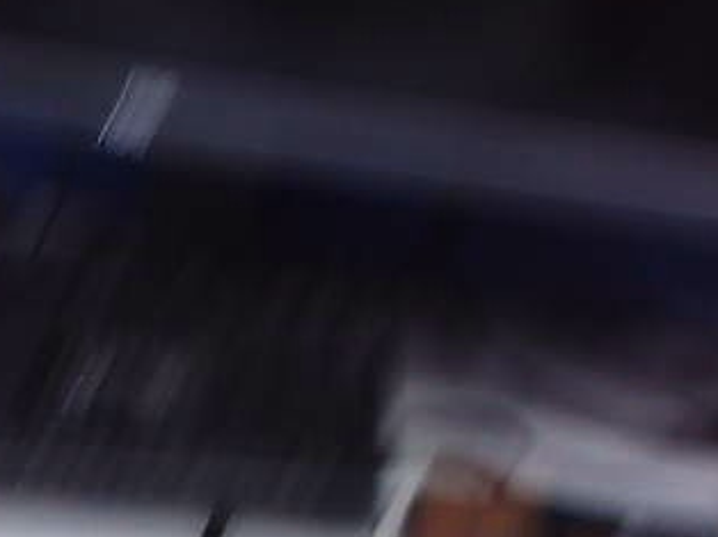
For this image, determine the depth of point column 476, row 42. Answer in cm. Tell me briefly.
The camera is separated from point column 476, row 42 by 39.2 cm.
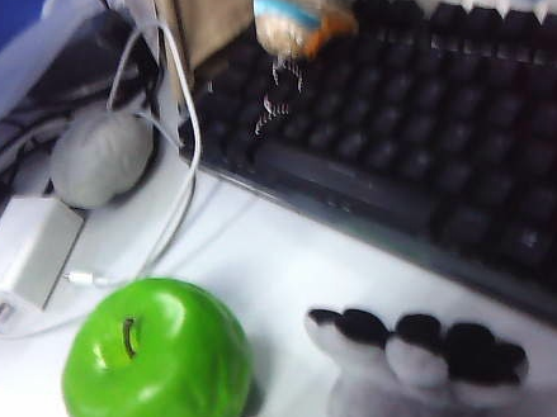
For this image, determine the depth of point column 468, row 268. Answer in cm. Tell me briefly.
The camera is separated from point column 468, row 268 by 25.0 cm.
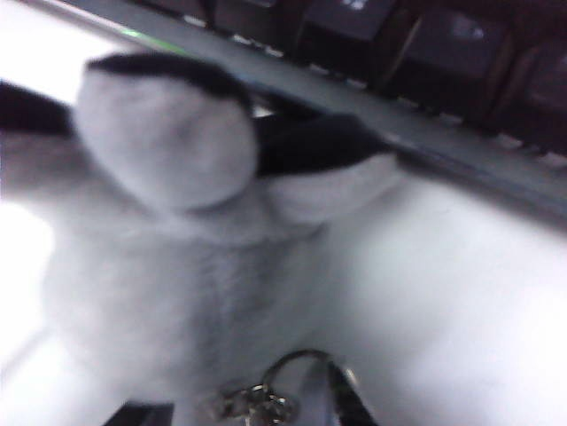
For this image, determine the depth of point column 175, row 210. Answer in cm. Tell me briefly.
The camera is separated from point column 175, row 210 by 7.2 cm.
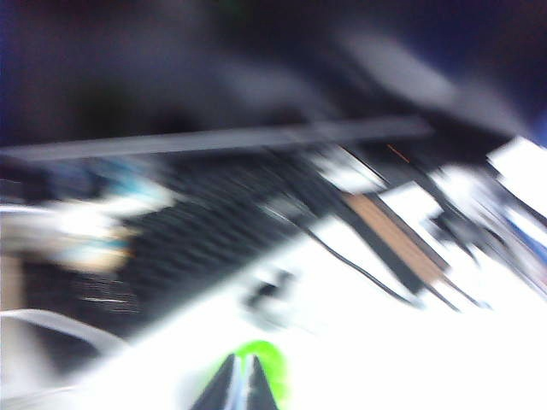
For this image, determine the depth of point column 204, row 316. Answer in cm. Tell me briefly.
The camera is separated from point column 204, row 316 by 43.3 cm.
